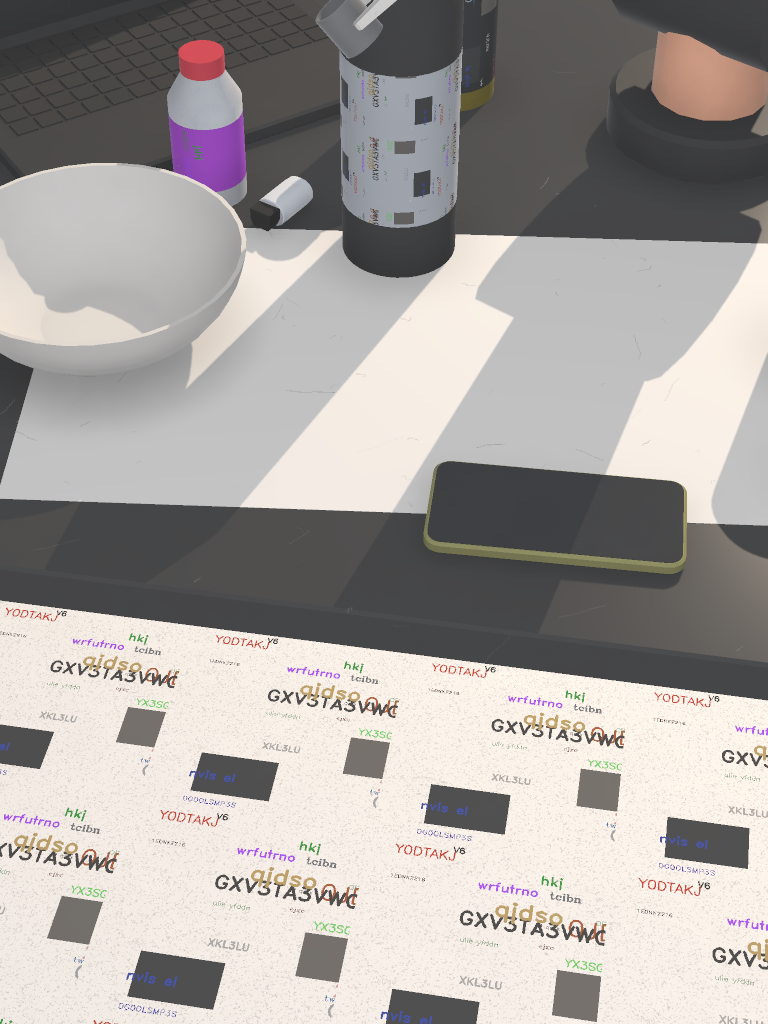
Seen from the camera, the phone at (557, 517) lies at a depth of 103.5 cm.
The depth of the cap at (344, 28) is 91.9 cm.
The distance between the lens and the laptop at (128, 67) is 137.5 cm.
